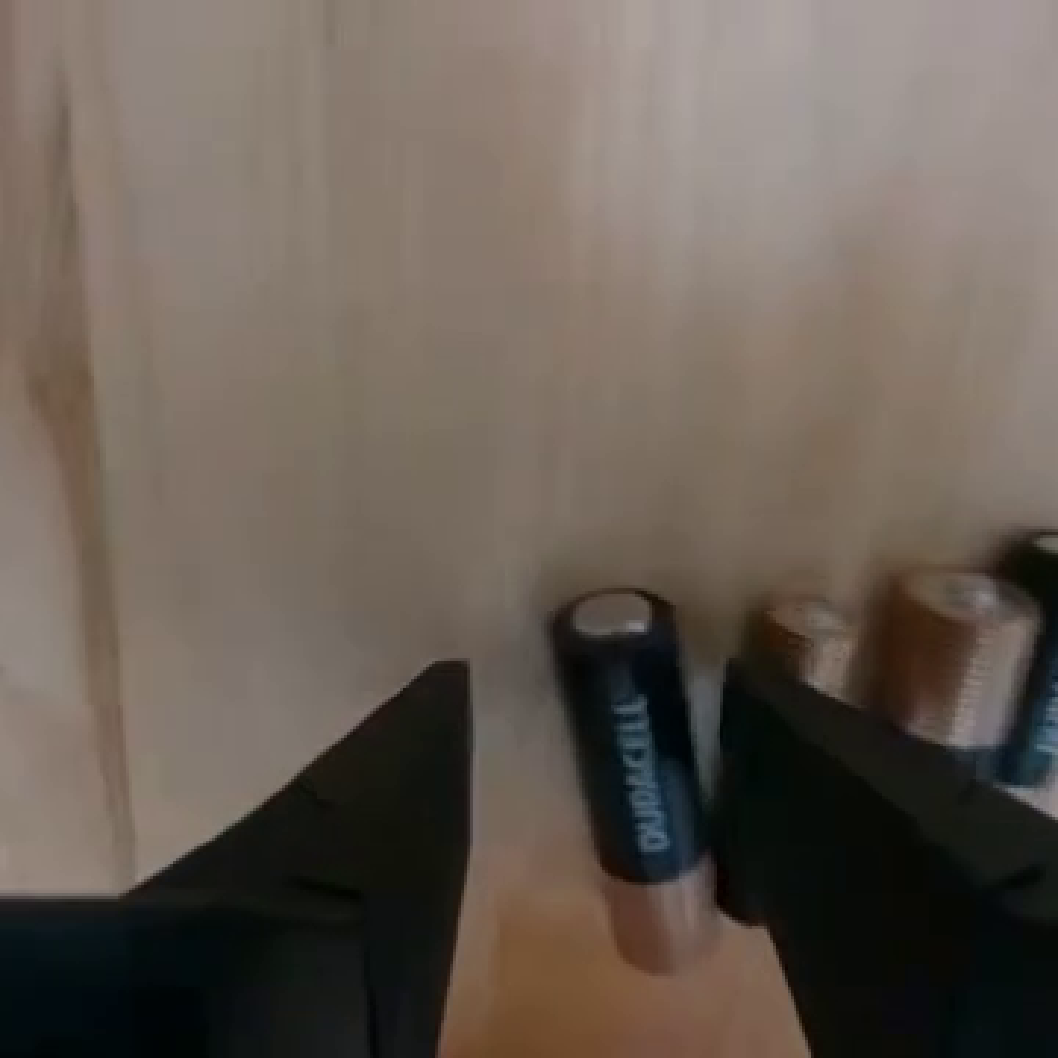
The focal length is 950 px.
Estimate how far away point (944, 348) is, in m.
0.10
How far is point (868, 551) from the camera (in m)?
0.11
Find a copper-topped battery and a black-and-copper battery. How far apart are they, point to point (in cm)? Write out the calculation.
Copper-topped battery: at (965, 618), depth ≈ 10.4 cm
Black-and-copper battery: at (1056, 562), depth ≈ 10.6 cm
Gap across the image ≈ 1.3 cm
Depth gap = 10.6 − 10.4 = 0.2 cm
Total distance = √(gap across the image² + depth gap²) = √(1.3² + 0.2²) = 1.3 cm
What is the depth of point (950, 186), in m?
0.10
